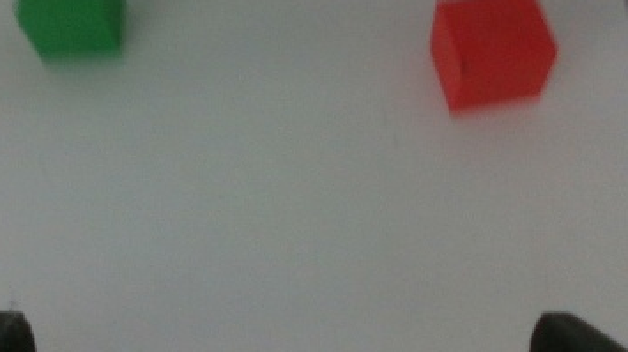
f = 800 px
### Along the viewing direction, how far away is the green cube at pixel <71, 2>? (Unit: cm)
46.9 cm

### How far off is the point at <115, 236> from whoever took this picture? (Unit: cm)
44.8 cm

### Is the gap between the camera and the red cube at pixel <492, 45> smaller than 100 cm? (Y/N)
Y

